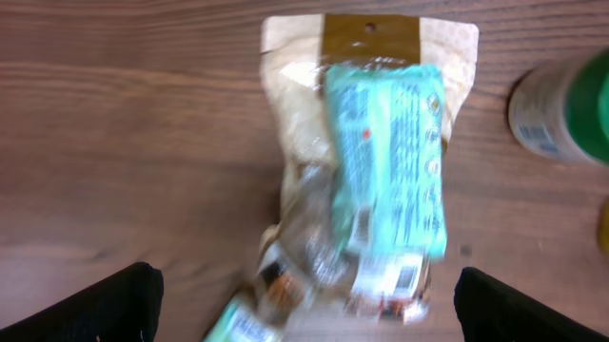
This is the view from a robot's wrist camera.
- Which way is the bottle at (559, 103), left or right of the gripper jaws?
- right
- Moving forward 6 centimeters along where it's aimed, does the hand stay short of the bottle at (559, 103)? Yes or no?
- yes
